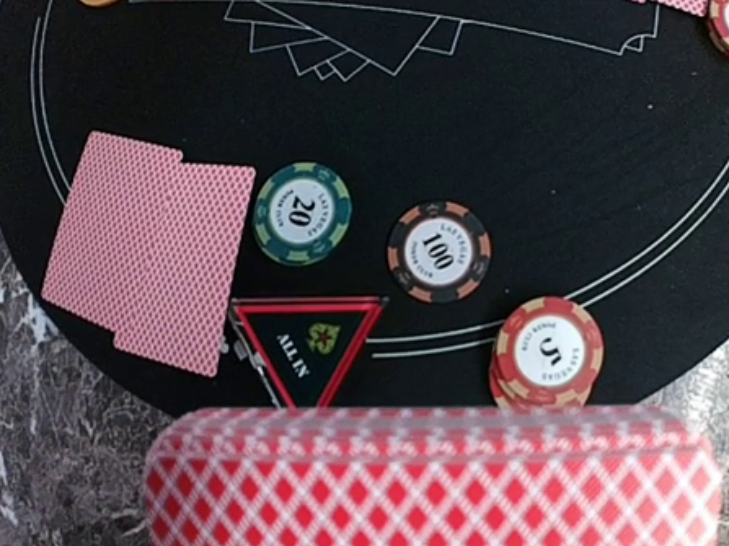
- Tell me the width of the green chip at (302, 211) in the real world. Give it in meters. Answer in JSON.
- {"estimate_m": 0.041}
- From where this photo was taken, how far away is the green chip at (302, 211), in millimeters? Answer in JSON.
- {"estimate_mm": 214}
